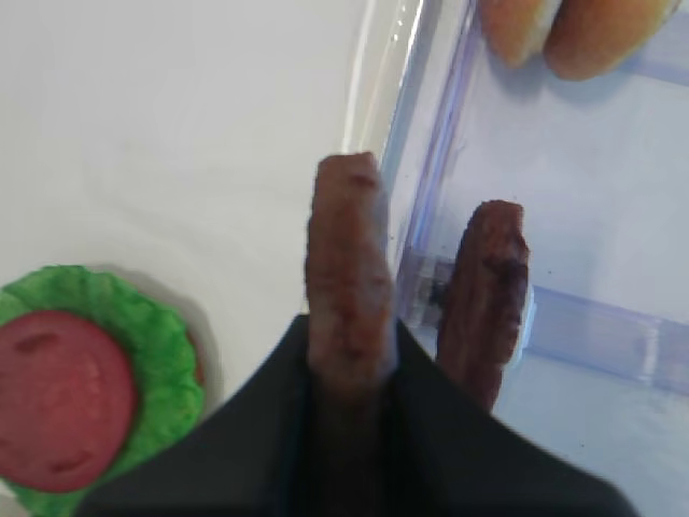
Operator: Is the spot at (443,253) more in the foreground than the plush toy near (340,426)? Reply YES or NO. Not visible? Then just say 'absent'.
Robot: absent
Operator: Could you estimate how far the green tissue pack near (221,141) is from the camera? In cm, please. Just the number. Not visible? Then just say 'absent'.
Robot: absent
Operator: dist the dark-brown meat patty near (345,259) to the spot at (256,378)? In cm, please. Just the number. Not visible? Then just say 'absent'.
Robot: 2.5
